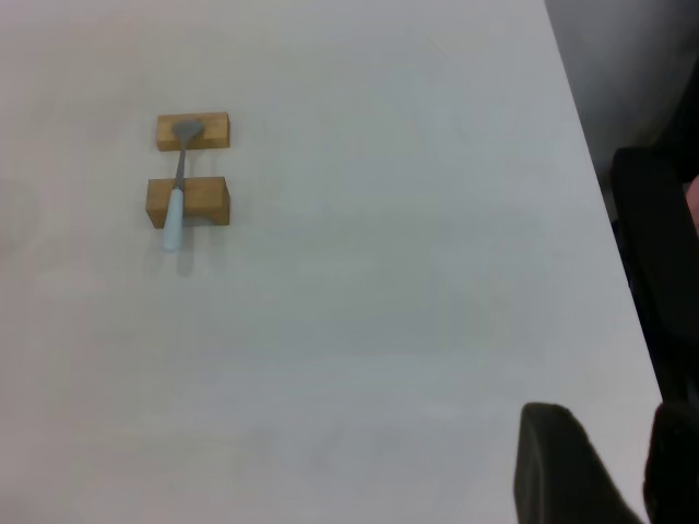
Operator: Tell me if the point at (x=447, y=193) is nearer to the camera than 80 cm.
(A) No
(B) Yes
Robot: B
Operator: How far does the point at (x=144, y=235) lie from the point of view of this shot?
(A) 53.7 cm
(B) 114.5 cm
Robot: A
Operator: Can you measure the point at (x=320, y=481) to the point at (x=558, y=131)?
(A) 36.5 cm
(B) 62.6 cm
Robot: A
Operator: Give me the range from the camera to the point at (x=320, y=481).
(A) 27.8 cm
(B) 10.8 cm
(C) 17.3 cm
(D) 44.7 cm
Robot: D
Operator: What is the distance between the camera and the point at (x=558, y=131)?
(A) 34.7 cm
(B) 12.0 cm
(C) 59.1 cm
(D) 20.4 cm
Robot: C
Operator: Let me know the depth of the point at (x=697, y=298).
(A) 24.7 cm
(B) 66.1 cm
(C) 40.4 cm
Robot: B
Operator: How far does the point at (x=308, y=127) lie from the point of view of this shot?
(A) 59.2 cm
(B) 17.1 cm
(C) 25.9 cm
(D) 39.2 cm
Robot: A
